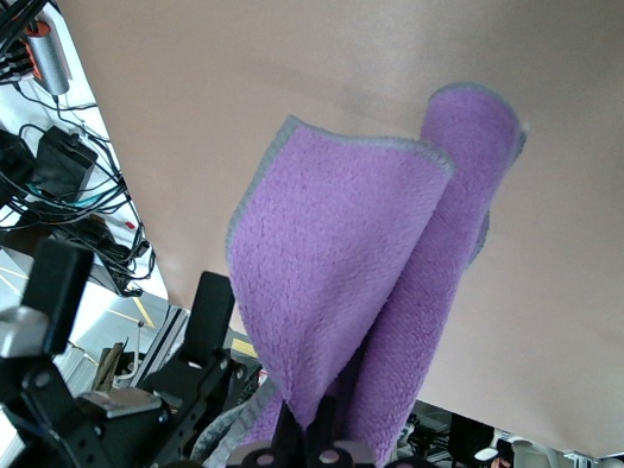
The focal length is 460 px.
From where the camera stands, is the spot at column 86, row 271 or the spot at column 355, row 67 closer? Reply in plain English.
The nearer one is the spot at column 86, row 271.
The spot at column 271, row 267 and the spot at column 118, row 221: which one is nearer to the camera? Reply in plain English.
The spot at column 271, row 267, it seems.
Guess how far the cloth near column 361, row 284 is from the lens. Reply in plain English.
Looks like 6.0 inches.
